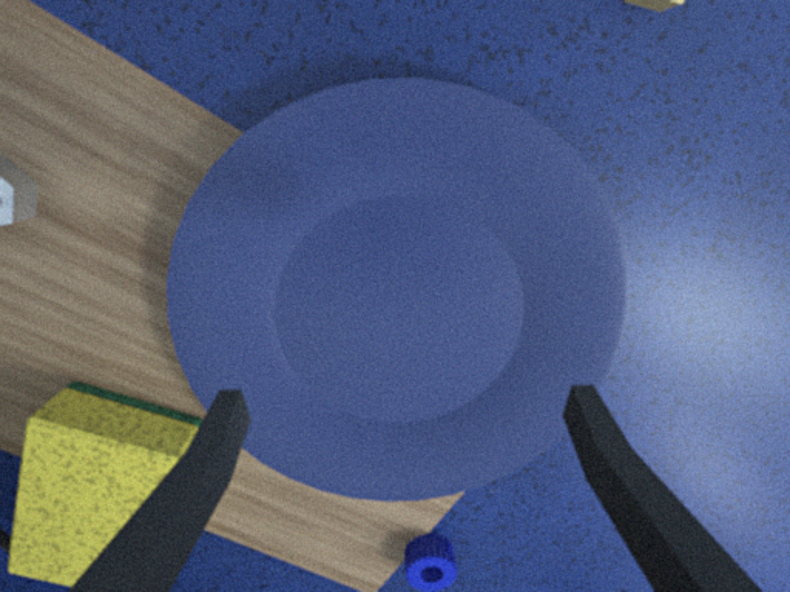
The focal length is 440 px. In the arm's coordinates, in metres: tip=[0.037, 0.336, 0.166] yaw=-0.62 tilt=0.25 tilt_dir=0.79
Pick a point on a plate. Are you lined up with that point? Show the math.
Plate: pixel (398, 287)
Where the gripper would land: (395, 289)
Offset right in the picture: about 0.002 m
Offset up in the picture: about 0.000 m
Picture right, in the arm's axes = (cos(yaw), sin(yaw)) = (cos(-0.62), sin(-0.62)) = (0.814, -0.581)
Picture up, in the arm's axes = (-sin(yaw), cos(yaw)) = (0.581, 0.814)
Move = offset right * picture right + offset up * picture up = 0.002 * (0.814, -0.581) + 0.000 * (0.581, 0.814) = (0.002, -0.001) m
New position = tip + move = (0.037, 0.336) + (0.002, -0.001) = (0.039, 0.335) m
Distance to move = sqrt(0.002^2 + (-0.001)^2) = 0.002 m
Lined up (within 0.02 m)? 0.002 < 0.02, so yes
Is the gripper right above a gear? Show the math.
Gear: pixel (426, 555)
Where the gripper would land: (395, 289)
Offset right in the picture: about 0.014 m
Offset up in the picture: about -0.164 m
Picture right, in the arm's axes = (cos(yaw), sin(yaw)) = (cos(-0.62), sin(-0.62)) = (0.814, -0.581)
Picture up, in the arm's axes = (-sin(yaw), cos(yaw)) = (0.581, 0.814)
Move = offset right * picture right + offset up * picture up = 0.014 * (0.814, -0.581) + (-0.164) * (0.581, 0.814) = (-0.084, -0.142) m
New position = tip + move = (0.037, 0.336) + (-0.084, -0.142) = (-0.047, 0.194) m
Distance to move = sqrt((-0.084)^2 + (-0.142)^2) = 0.165 m
Lined up (within 0.02 m)? 0.165 >= 0.02, so no
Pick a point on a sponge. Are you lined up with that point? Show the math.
Sponge: pixel (88, 475)
Where the gripper would land: (395, 289)
Offset right in the picture: about -0.145 m
Offset up in the picture: about -0.077 m
Picture right, in the arm's axes = (cos(yaw), sin(yaw)) = (cos(-0.62), sin(-0.62)) = (0.814, -0.581)
Picture up, in the arm's axes = (-sin(yaw), cos(yaw)) = (0.581, 0.814)
Move = offset right * picture right + offset up * picture up = -0.145 * (0.814, -0.581) + (-0.077) * (0.581, 0.814) = (-0.163, 0.022) m
New position = tip + move = (0.037, 0.336) + (-0.163, 0.022) = (-0.126, 0.358) m
Distance to move = sqrt((-0.163)^2 + 0.022^2) = 0.164 m
Lined up (within 0.02 m)? 0.164 >= 0.02, so no
